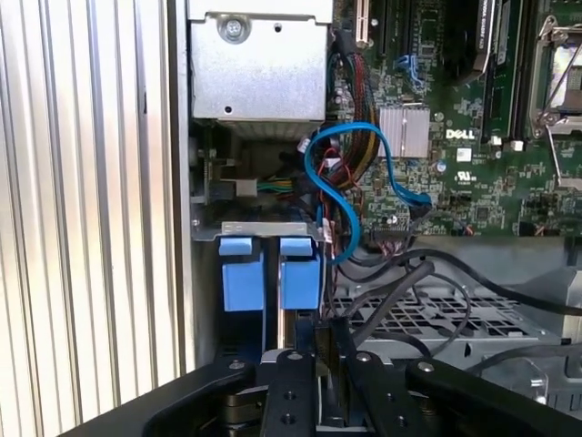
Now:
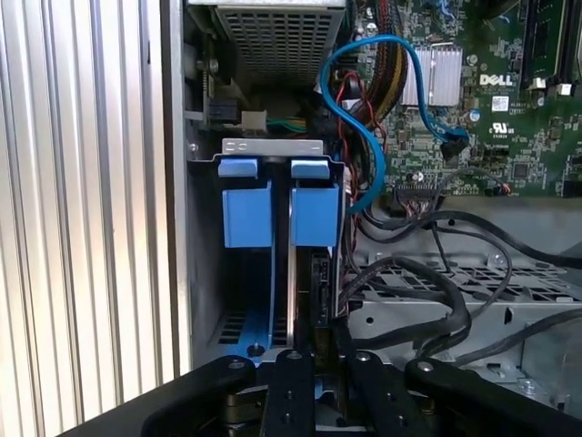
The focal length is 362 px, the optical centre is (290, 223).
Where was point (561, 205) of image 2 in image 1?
[518, 242]
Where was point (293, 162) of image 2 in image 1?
[282, 240]
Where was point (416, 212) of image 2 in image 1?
[390, 251]
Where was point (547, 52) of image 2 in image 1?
[502, 114]
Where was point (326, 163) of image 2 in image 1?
[309, 242]
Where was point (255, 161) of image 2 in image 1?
[249, 240]
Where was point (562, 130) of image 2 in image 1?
[517, 178]
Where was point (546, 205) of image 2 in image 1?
[506, 241]
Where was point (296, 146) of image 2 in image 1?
[284, 227]
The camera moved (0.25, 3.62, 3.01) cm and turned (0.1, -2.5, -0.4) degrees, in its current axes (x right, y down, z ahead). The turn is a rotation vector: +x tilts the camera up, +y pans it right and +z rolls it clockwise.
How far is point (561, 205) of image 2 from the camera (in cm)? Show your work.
In image 1: (518, 242)
Lens distortion: small
Without the rotation = (518, 242) rotated by (-0.1, 2.5, 0.4) degrees = (541, 245)
Shift in y = 245 - 205 = 40 px
Pixels from centre = 245 - 223 = 22 px
Depth = (focal length * move down - pixels from centre * move ahead) / shift = (362 * 3.62 - 22 * 3.01) / 40 = (1310.44 - 66.22) / 40 = 1244.22 / 40 = 31.1 cm
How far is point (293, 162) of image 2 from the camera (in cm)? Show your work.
In image 1: (282, 240)
Lens distortion: small
Without the rotation = (282, 240) rotated by (-0.1, 2.5, 0.4) degrees = (298, 241)
Shift in y = 241 - 162 = 79 px
Pixels from centre = 241 - 223 = 18 px
Depth = (focal length * move down - pixels from centre * move ahead) / shift = (362 * 3.62 - 18 * 3.01) / 79 = (1310.44 - 54.18) / 79 = 1256.26 / 79 = 15.9 cm
